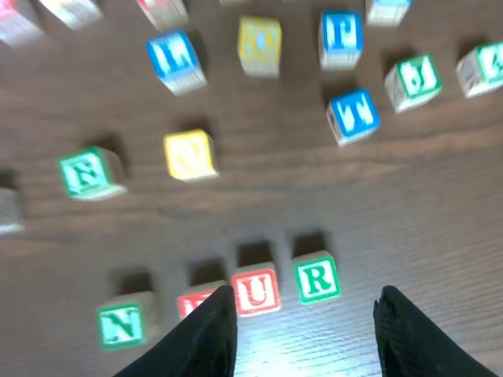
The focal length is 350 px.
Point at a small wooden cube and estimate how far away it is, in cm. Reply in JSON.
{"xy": [93, 176], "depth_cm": 24.9}
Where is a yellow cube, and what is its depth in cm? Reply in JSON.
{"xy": [187, 145], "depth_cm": 25.5}
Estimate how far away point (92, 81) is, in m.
0.283
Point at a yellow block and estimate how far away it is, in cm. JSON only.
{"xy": [259, 29], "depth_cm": 26.4}
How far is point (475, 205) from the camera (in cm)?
29.8
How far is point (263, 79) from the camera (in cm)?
29.3
